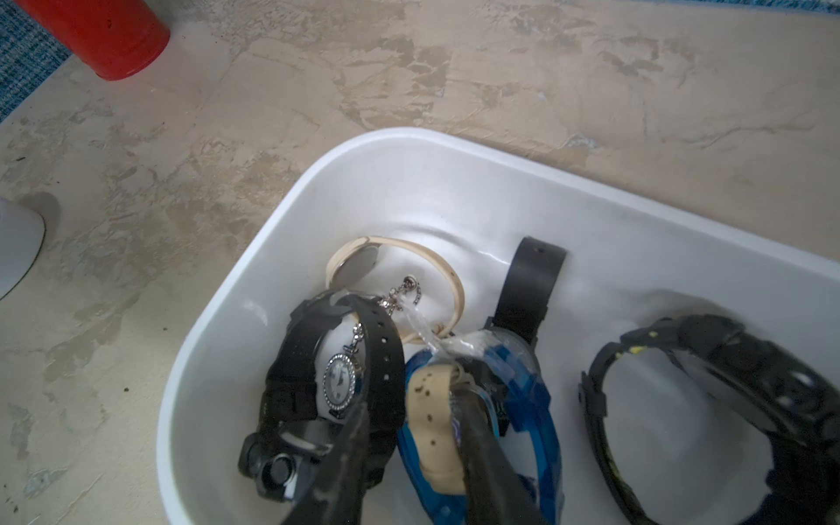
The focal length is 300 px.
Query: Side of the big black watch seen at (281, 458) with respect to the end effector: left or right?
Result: Left
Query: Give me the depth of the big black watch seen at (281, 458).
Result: Approximately 4.3 inches
